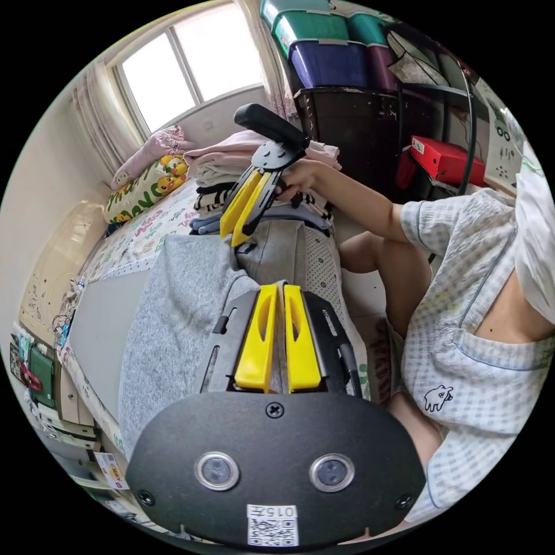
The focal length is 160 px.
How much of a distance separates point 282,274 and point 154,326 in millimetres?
275

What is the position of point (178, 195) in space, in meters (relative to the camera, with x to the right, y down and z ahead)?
(-0.647, -0.561, 0.835)

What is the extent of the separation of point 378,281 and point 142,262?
3.468 ft

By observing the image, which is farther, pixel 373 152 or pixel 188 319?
pixel 373 152

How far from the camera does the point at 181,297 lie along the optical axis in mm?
276

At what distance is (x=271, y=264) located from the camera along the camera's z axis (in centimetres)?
29.2

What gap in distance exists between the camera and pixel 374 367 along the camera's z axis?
52.9 centimetres

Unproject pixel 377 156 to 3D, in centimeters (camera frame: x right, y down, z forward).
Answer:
(63.8, -81.8, 74.2)

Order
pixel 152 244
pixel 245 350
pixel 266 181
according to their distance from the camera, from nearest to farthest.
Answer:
pixel 245 350 < pixel 266 181 < pixel 152 244

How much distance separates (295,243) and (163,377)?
1.124 ft

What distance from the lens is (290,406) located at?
0.05 m

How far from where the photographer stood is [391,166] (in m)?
0.75

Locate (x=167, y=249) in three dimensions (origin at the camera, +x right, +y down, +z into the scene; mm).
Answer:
(-318, -95, 390)

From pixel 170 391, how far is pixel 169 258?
316mm

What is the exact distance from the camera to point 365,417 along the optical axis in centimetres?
4.1

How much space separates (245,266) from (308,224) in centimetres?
18.9

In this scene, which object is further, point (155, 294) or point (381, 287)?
point (381, 287)

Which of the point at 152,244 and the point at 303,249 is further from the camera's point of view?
the point at 152,244

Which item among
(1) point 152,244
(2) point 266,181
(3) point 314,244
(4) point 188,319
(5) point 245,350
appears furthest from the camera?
(1) point 152,244

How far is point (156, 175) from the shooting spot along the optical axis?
84.1cm

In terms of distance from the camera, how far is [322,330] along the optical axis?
0.275 ft

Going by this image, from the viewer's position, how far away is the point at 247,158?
1.064ft

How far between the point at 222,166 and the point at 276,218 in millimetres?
210
